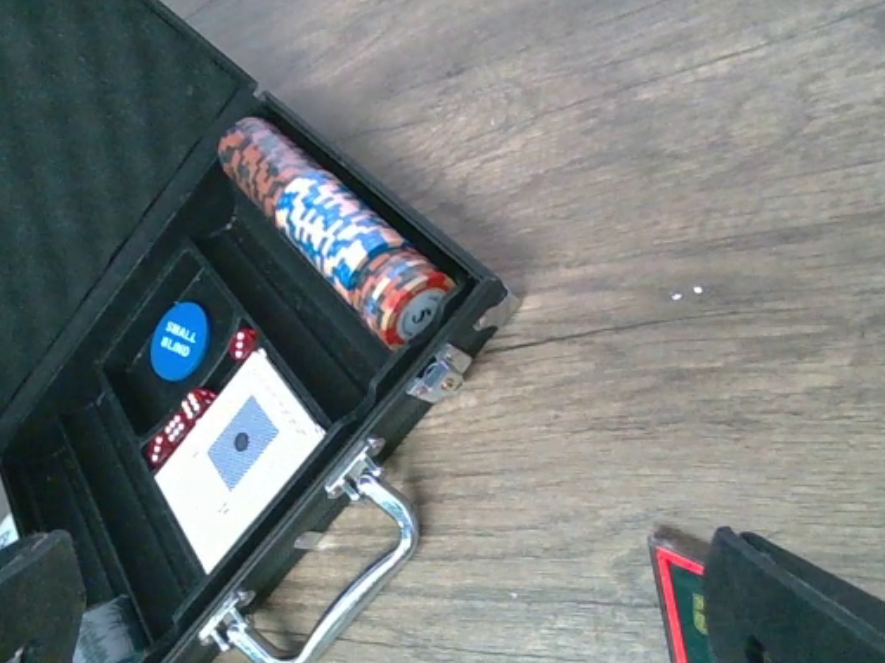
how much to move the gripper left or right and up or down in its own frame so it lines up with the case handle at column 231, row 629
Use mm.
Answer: 69 mm left, 172 mm down
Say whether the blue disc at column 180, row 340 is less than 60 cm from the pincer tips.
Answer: yes
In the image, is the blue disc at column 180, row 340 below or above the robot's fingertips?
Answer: above
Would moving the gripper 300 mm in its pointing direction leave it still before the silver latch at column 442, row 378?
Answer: no
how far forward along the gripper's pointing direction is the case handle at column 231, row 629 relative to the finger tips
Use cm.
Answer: 13.9 cm
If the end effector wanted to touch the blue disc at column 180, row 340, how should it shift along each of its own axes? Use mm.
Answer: 122 mm left, 102 mm down, 285 mm forward
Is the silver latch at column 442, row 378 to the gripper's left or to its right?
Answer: right
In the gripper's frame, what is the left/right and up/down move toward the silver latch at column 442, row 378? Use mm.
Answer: 22 mm right, 66 mm down
